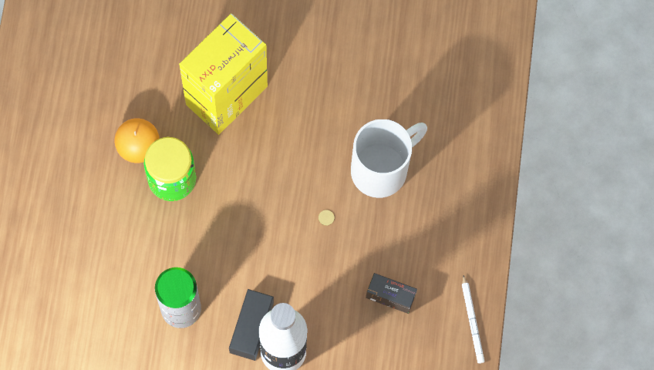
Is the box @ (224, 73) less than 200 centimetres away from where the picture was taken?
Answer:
no
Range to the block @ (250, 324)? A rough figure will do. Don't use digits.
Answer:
two hundred fifty-three centimetres
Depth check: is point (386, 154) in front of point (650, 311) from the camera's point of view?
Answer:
yes
